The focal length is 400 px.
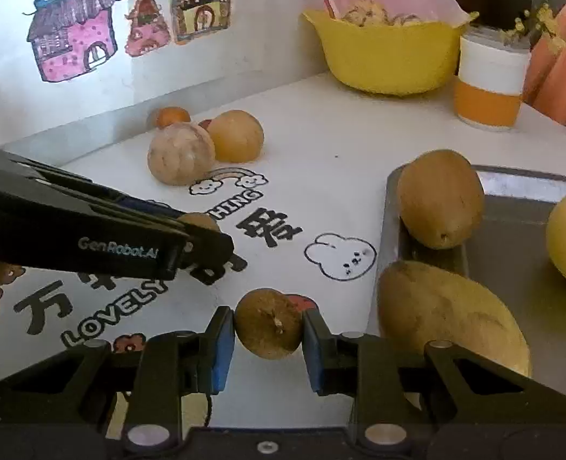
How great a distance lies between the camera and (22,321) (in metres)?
0.184

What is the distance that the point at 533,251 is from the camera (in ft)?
0.751

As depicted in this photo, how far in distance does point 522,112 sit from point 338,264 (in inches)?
16.00

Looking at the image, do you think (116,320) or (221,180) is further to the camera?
(221,180)

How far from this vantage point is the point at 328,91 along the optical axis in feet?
1.586

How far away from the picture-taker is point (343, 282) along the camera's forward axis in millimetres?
218

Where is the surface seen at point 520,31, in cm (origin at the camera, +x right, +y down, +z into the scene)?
(24.0, -19.6, 31.9)

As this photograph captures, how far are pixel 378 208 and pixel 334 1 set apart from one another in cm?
28.5

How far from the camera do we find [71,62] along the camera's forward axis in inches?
11.44

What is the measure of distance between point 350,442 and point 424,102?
476mm

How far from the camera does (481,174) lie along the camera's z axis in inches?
11.36

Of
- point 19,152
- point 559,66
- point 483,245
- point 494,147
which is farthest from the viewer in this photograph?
point 559,66

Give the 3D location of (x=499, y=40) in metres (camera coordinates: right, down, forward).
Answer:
(0.234, -0.201, 0.354)

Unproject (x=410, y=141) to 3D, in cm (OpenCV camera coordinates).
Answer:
(12.2, -8.4, 36.9)

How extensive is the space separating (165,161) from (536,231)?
0.272 metres

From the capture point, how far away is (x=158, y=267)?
0.458ft

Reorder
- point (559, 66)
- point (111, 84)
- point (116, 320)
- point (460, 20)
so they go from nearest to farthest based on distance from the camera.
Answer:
point (116, 320) < point (111, 84) < point (460, 20) < point (559, 66)

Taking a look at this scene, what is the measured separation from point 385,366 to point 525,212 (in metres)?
0.247

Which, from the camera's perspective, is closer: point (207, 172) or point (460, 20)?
point (207, 172)

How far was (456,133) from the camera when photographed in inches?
15.33

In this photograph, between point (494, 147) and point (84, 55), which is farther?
point (494, 147)

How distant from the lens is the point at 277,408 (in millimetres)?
156

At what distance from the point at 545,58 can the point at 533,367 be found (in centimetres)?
67.9
